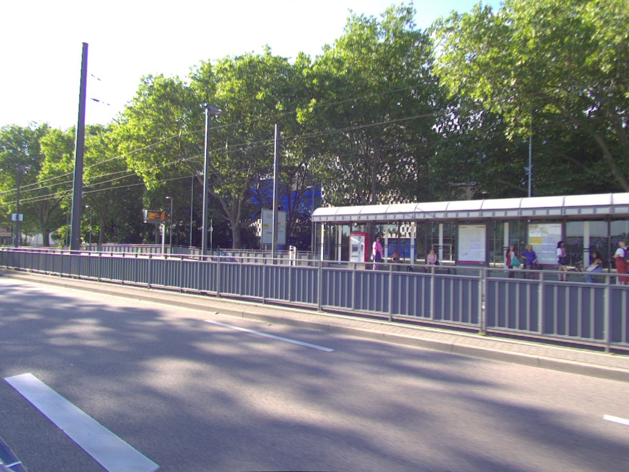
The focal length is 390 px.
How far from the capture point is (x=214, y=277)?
907 cm

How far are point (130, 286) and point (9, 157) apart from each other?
6738 cm

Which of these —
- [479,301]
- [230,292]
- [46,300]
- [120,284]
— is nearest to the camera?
[479,301]

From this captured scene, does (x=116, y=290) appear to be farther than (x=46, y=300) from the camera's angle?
Yes

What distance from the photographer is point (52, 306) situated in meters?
8.74

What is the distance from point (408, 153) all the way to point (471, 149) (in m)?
12.6

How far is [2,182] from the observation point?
62.4 m

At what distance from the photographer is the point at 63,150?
53.6m

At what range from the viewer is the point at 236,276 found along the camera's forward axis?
8.61 m

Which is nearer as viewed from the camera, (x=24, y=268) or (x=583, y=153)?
(x=24, y=268)

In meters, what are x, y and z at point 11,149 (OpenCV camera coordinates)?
(-51.25, -14.20, 63.65)

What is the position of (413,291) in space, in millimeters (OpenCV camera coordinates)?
(1591, 874, 6425)

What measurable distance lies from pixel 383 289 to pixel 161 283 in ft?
20.8

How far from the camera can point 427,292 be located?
6251 millimetres

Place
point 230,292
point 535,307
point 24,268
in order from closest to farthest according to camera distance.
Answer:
point 535,307
point 230,292
point 24,268

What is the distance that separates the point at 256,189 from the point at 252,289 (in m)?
49.7

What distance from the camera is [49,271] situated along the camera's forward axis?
1427 cm

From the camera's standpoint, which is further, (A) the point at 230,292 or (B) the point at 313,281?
(A) the point at 230,292

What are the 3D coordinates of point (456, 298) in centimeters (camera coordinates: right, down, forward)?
(212, 91, 600)

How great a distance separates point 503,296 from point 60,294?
11212 mm

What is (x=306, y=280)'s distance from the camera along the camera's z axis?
7.53 m

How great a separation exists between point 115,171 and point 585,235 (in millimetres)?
44700

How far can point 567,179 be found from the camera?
24489 mm
